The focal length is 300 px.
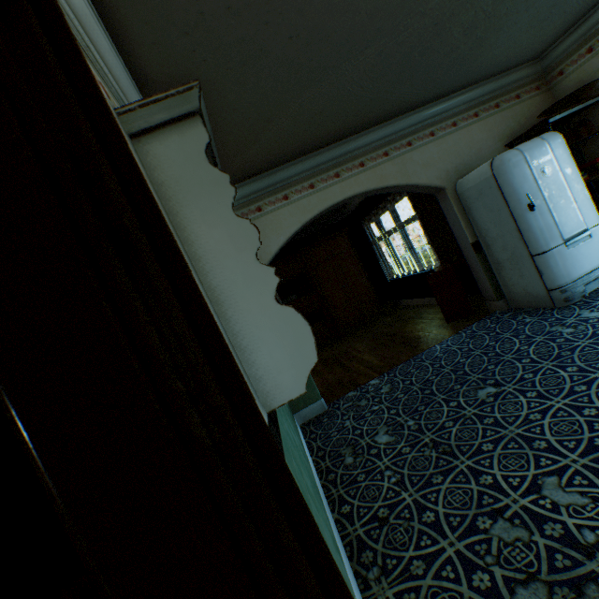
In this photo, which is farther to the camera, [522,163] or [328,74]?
[522,163]

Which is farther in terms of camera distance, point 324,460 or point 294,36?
point 324,460

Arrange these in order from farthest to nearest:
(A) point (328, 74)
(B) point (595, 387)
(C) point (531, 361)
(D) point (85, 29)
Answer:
(C) point (531, 361) > (A) point (328, 74) > (B) point (595, 387) > (D) point (85, 29)

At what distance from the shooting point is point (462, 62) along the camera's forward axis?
3.58 meters

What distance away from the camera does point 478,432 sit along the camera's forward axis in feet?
7.64

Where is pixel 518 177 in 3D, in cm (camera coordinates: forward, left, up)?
(363, -266, 148)

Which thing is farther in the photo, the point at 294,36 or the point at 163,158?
the point at 294,36

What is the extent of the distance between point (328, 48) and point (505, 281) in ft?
12.4

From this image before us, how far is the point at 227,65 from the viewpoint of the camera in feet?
6.72

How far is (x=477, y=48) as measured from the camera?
342 cm

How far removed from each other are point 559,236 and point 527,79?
9.35 ft

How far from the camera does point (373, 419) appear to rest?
3.24 m

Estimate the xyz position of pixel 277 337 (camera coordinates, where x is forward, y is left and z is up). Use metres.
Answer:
(1.51, 0.11, -0.19)

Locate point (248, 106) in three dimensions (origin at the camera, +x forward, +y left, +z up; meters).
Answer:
(2.54, 0.43, 1.64)

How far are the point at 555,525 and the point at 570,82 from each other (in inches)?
235

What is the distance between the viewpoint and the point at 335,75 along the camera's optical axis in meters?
2.69

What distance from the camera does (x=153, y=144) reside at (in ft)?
4.80

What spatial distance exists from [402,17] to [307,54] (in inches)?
33.7

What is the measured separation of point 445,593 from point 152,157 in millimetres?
2527

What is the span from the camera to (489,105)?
181 inches

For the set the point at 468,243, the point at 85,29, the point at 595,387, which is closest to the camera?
the point at 85,29

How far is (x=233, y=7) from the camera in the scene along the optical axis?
1694mm

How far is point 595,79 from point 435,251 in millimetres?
3077
